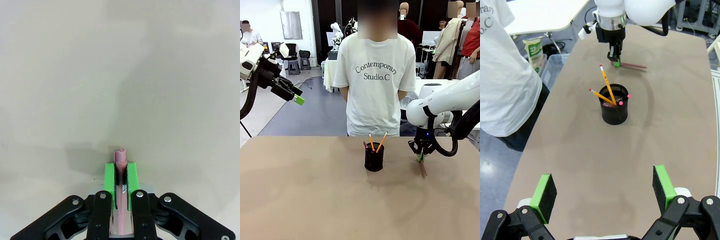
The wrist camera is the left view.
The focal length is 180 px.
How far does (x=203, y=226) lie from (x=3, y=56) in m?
0.178

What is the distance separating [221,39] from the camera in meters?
0.114

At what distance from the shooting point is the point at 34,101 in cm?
13.4

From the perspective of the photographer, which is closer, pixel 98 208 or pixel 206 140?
pixel 98 208

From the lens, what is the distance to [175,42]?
0.117 metres

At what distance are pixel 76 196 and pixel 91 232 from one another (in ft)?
0.088

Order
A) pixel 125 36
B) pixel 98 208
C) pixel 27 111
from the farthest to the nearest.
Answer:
1. pixel 27 111
2. pixel 125 36
3. pixel 98 208

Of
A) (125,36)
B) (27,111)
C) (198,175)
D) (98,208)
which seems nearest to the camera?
(98,208)

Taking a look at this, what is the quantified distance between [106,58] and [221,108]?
10.1cm

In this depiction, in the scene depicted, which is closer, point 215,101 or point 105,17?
point 105,17

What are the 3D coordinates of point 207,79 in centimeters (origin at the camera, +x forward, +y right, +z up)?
(12.7, 6.7, 3.2)

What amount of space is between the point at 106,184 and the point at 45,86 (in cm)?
8.5

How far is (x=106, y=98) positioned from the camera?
0.439 ft

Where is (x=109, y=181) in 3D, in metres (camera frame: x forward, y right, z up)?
(0.120, -0.007, -0.042)

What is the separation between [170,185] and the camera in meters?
0.168

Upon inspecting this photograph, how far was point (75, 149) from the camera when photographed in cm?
15.1

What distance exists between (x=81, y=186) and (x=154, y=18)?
0.160m

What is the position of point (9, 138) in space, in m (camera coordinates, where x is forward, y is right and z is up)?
(0.147, -0.103, -0.017)

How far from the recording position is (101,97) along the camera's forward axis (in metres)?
0.133

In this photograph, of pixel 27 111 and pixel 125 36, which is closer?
pixel 125 36

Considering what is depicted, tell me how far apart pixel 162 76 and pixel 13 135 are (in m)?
0.137

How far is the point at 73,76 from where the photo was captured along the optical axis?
0.416ft

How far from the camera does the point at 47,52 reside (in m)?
0.119
